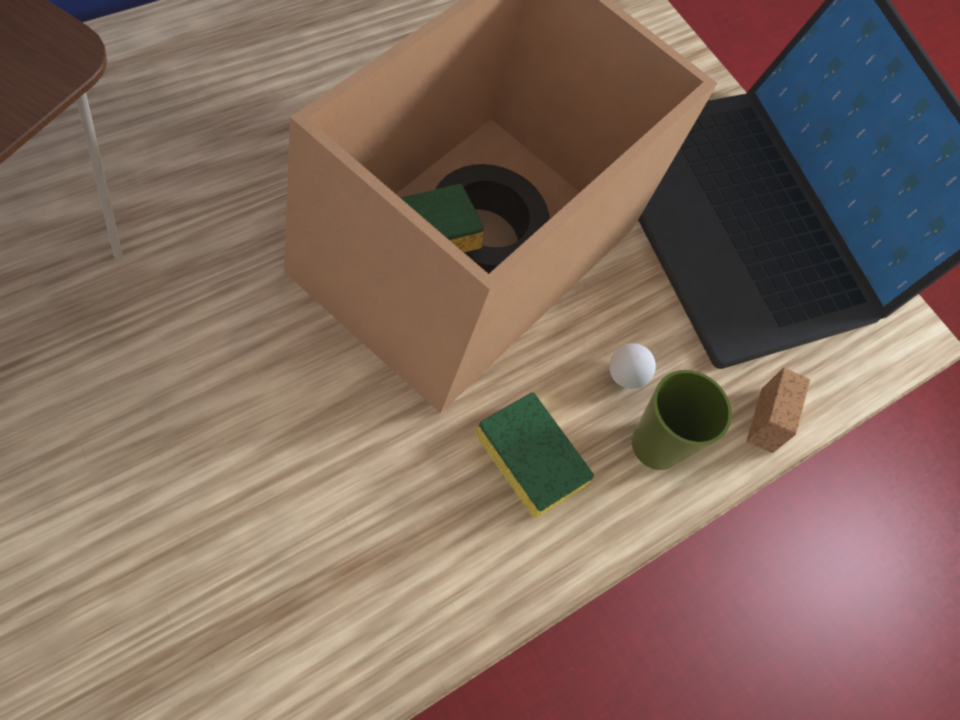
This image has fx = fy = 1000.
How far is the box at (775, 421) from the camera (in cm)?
94.0
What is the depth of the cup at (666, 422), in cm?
91.3
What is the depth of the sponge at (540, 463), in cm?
87.2
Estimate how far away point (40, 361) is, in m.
0.85
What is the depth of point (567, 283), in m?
0.95
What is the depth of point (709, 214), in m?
1.05
